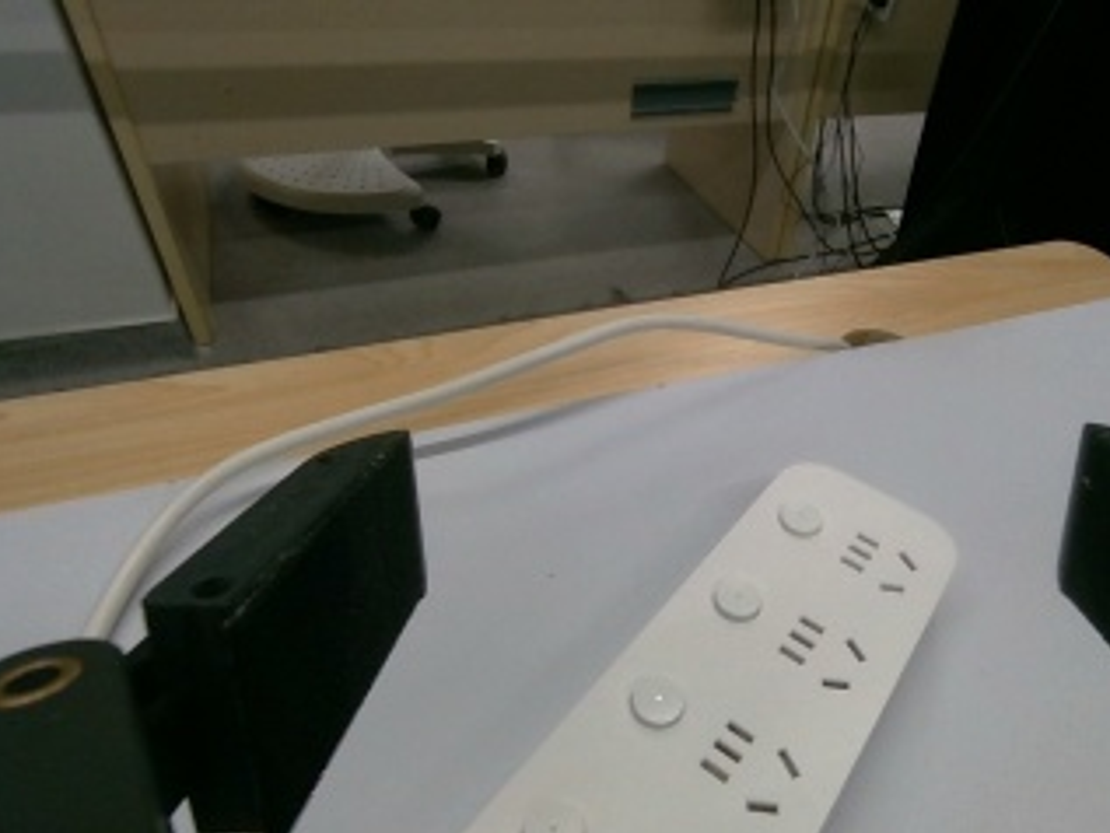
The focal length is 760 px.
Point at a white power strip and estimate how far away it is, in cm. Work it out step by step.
Location: (705, 743)
Edges: (646, 631), (835, 798)
Apparent size = sqrt((835 - 646)^2 + (798 - 631)^2) = 252 px
Physical size: about 6.5 cm
Depth = focal length * physical size / apparent size = 760 * 6.5 / 252 = 19.6 cm
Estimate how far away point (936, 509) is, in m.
0.312
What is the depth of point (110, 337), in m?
1.264
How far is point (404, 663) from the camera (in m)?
0.237
